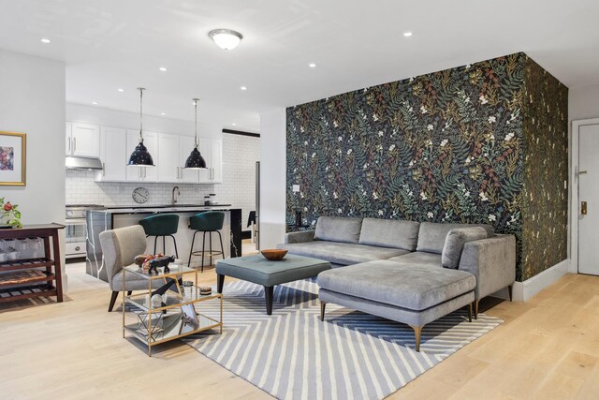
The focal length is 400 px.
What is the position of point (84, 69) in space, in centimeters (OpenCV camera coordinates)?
(-267, -162, 494)

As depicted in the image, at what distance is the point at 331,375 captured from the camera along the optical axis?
252cm

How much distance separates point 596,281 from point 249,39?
5220 mm

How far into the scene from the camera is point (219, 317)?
12.2 ft

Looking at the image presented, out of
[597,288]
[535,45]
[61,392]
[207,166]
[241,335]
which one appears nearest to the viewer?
[61,392]

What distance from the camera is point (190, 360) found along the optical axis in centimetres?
276

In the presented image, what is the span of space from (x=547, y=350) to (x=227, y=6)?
365 centimetres

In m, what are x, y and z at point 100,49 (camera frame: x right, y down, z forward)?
(-2.12, -1.60, 4.23)

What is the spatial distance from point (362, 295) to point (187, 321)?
1.43 meters

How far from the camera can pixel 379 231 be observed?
5.19 m

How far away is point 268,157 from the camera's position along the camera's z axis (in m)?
7.41

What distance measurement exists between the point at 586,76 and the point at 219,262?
5.04 meters

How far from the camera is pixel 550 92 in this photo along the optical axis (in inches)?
195

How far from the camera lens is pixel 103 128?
727cm

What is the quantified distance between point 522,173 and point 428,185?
109cm

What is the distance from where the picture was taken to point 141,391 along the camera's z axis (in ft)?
7.61

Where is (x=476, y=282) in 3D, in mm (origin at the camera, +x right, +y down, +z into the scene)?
(1589, 738, 3562)

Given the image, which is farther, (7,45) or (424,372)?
(7,45)

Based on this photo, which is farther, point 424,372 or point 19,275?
point 19,275

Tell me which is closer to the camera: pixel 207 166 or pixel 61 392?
pixel 61 392

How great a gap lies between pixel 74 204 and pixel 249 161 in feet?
13.5

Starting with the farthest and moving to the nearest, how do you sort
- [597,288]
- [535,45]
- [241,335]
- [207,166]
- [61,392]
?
[207,166], [597,288], [535,45], [241,335], [61,392]

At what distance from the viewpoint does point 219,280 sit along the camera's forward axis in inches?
171
